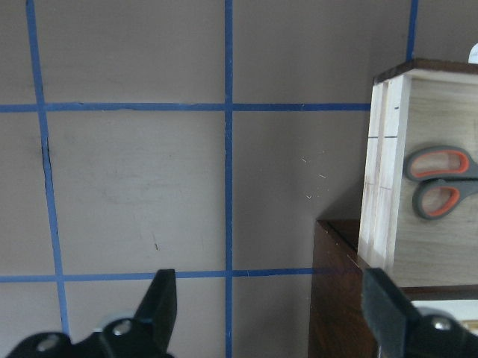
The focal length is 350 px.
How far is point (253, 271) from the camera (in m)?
0.504
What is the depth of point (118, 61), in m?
0.441
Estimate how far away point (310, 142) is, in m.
0.475
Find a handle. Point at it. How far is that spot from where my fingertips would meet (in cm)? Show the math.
Where the fingertips would meet: pixel (267, 303), depth ≈ 16.0 cm
Handle: pixel (437, 197), depth ≈ 37.8 cm
Ahead = object depth - fingertip depth = 37.8 - 16.0 = 21.8 cm
Right of the fingertips ≈ 20.2 cm
Down from the fingertips ≈ -3.7 cm
Straight-line distance = sqrt(ahead^2 + right^2 + down^2) = sqrt(21.8^2 + 20.2^2 + (-3.7)^2) = 29.9 cm
